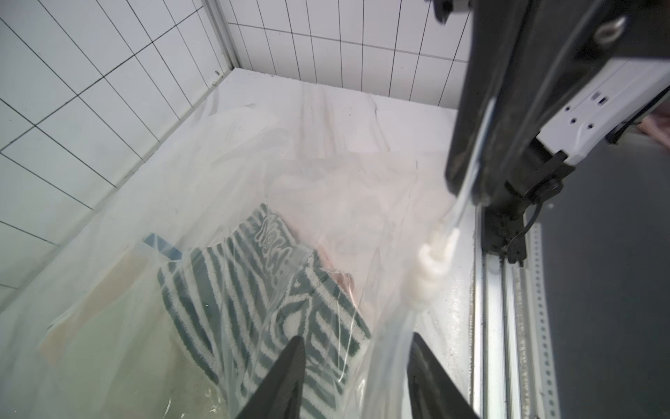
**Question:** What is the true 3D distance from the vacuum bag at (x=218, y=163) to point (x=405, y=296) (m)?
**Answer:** Close to 0.530 meters.

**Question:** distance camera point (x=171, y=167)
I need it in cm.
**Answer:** I'd say 49.4 centimeters.

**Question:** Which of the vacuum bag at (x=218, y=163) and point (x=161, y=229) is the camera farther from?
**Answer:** The vacuum bag at (x=218, y=163) is the more distant one.

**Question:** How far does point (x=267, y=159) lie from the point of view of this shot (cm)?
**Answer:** Maybe 50.2 centimeters.

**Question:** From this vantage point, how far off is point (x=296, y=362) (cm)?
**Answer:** Looks like 8.0 centimeters.

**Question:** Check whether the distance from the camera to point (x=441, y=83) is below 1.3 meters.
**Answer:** yes

